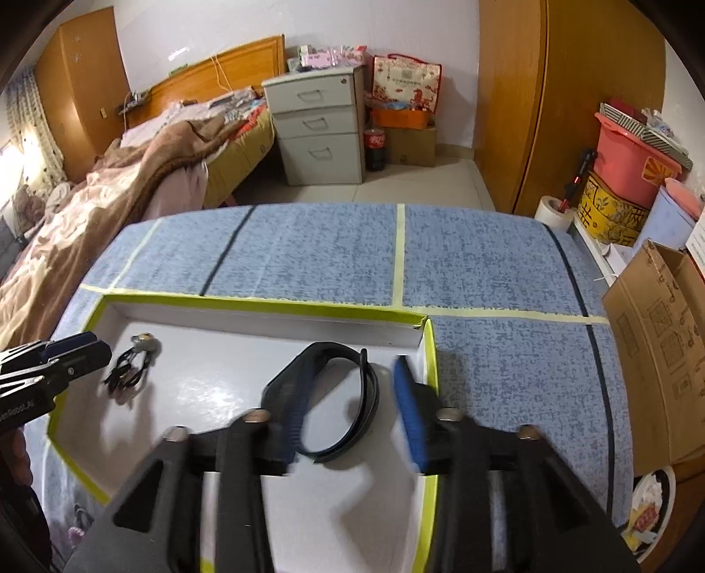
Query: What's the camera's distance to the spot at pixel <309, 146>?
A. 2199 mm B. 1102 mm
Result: B. 1102 mm
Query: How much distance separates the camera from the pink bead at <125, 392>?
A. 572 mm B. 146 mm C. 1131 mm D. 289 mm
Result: B. 146 mm
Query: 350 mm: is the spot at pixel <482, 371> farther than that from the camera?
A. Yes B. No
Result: B. No
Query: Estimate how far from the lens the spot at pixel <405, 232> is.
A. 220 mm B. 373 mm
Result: A. 220 mm
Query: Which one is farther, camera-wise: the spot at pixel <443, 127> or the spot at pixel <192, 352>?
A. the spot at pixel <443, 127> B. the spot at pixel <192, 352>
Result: A. the spot at pixel <443, 127>
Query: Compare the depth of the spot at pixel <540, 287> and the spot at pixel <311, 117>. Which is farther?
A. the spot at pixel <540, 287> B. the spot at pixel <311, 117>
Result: B. the spot at pixel <311, 117>
